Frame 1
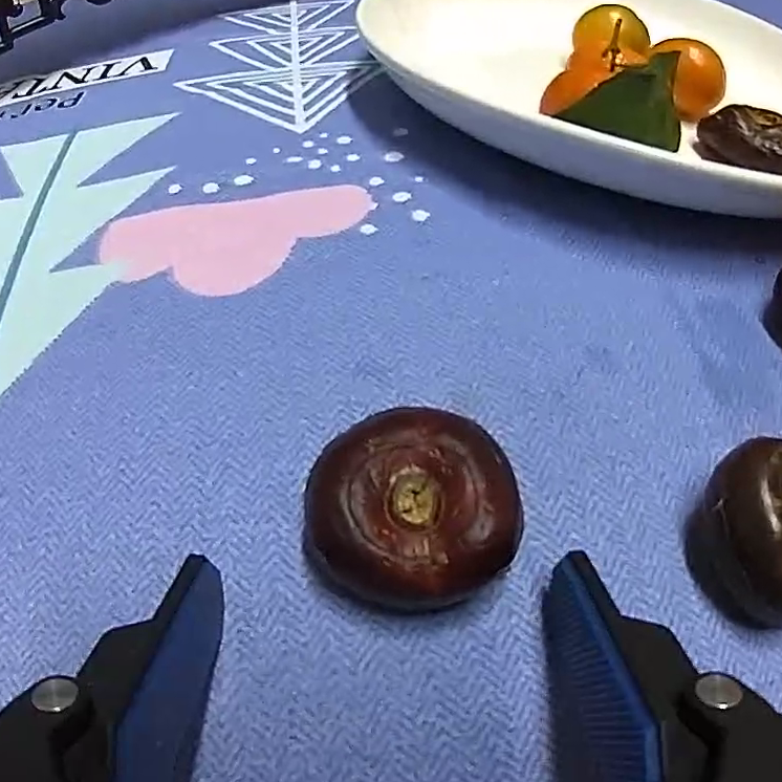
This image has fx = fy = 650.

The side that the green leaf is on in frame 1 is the right.
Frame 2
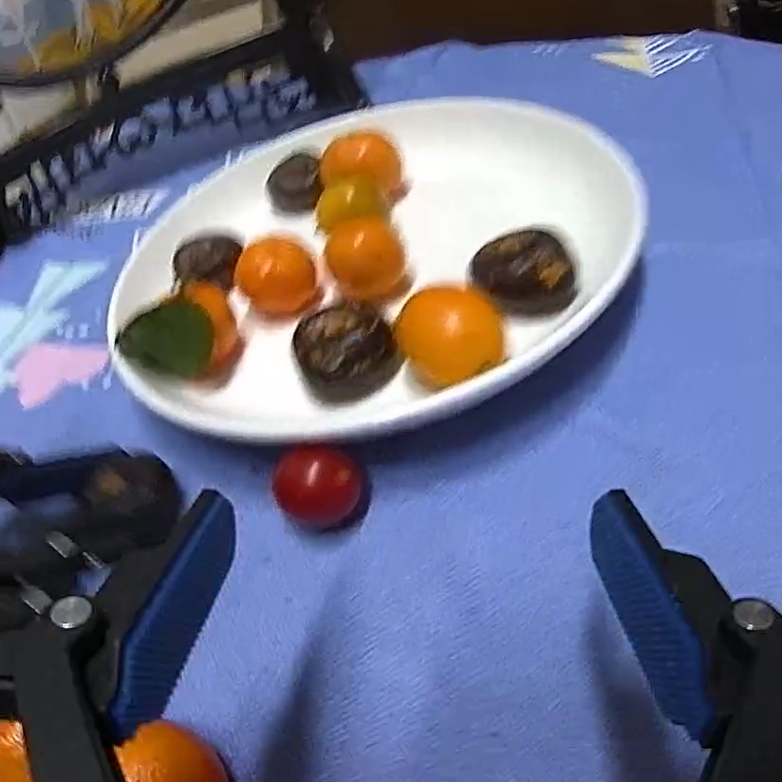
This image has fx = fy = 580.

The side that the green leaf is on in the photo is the left.
